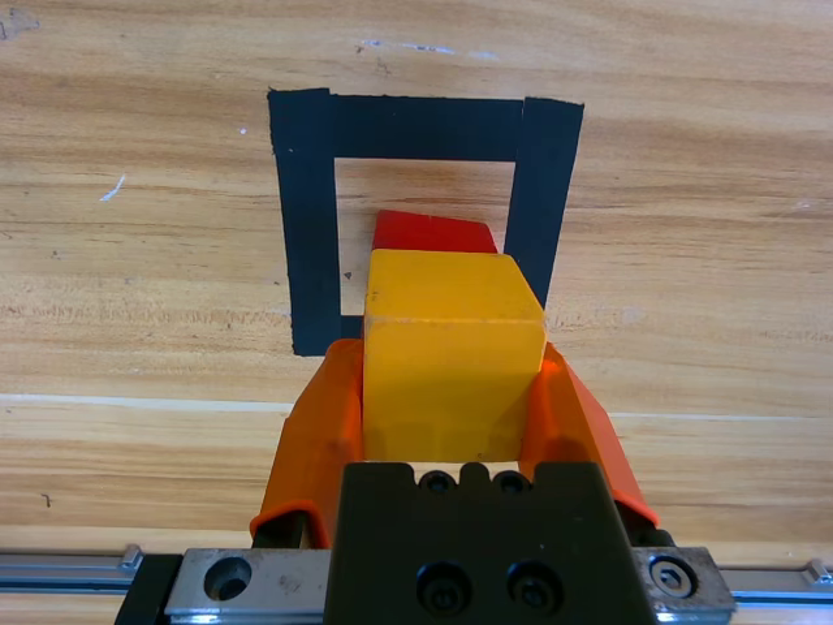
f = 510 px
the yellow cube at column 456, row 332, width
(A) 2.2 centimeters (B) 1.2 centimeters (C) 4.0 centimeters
C
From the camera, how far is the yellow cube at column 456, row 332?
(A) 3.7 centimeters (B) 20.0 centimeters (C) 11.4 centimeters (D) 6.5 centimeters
C
